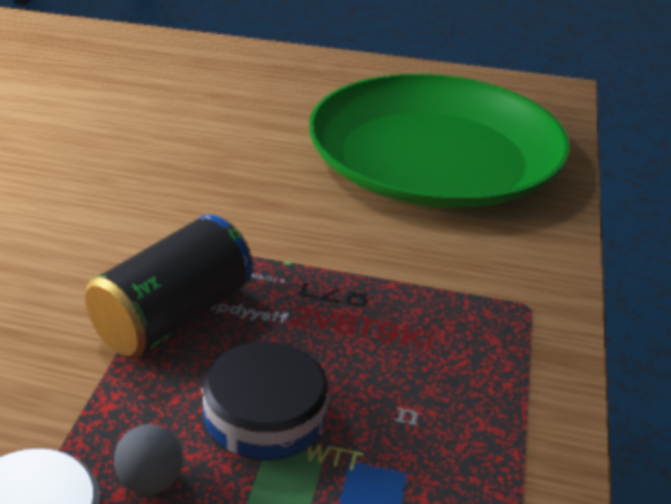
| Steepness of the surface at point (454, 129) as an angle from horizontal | 0° |
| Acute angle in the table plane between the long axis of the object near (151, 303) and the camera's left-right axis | 52° |
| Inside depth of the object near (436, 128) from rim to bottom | 30 millimetres |
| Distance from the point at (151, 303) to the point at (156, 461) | 131 millimetres |
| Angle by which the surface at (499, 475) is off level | 0° |
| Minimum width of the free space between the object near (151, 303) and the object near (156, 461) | 80 millimetres |
